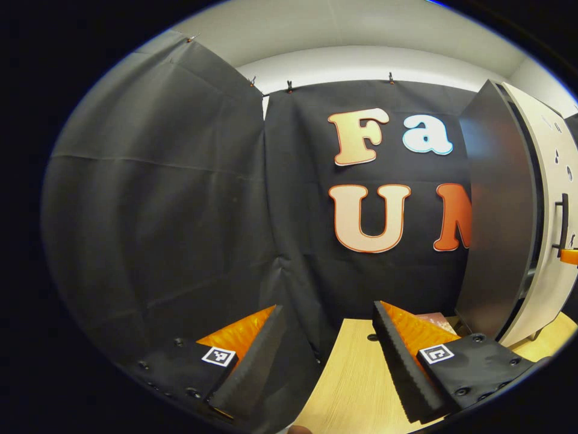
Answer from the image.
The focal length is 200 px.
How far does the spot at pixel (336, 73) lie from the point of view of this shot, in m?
Depth: 0.815m.
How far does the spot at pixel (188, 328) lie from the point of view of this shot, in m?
Depth: 0.421m.
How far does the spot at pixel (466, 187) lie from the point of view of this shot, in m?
Depth: 0.551m.
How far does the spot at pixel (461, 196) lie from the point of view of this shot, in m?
Depth: 0.556m.
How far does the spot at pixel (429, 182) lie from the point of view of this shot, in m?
Depth: 0.639m.
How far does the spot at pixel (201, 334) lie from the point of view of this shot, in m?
Depth: 0.452m.
